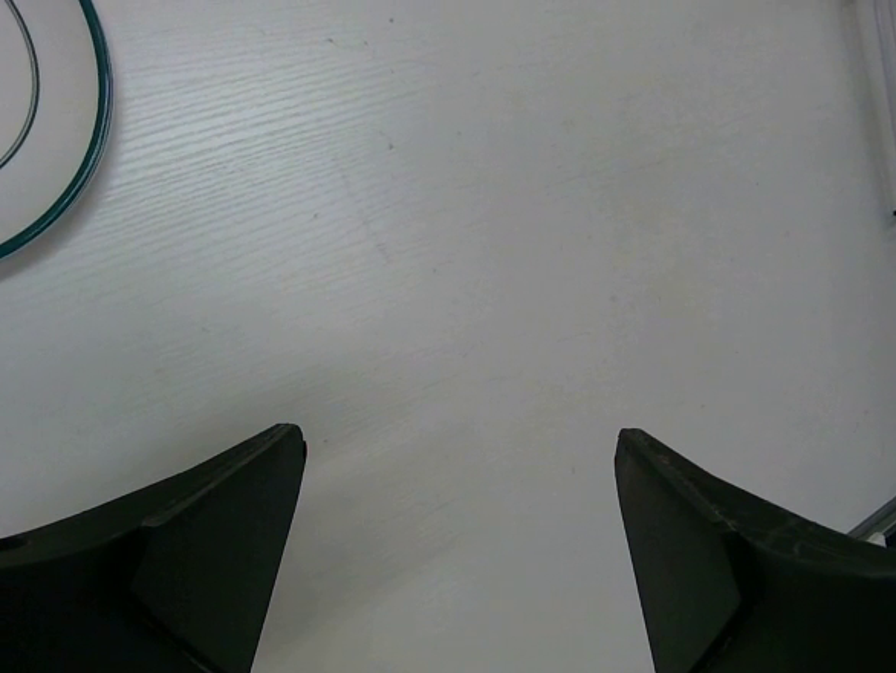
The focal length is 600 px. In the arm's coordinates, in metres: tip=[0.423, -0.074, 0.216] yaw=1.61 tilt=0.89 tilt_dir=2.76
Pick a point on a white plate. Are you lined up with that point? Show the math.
White plate: at (55, 75)
Spot straight below the gripper: (305, 372)
Offset right in the image ≈ -0.105 m
Offset up in the image ≈ 0.135 m
Image right, in the arm's axes = (cos(yaw), sin(yaw)) = (cos(1.61), sin(1.61)) = (-0.039, 0.999)
Image up, in the arm's axes = (-sin(yaw), cos(yaw)) = (-0.999, -0.039)
Move = offset right × image right + offset up × image up = -0.105 × (-0.039, 0.999) + 0.135 × (-0.999, -0.039) = (-0.131, -0.110) m
Goal = tip + move = (0.423, -0.074) + (-0.131, -0.110) = (0.292, -0.184) m
Length of the move = √((-0.131)² + (-0.110)²) = 0.171 m
Lined up (within 0.02 m)? 0.171 ≥ 0.02, so no
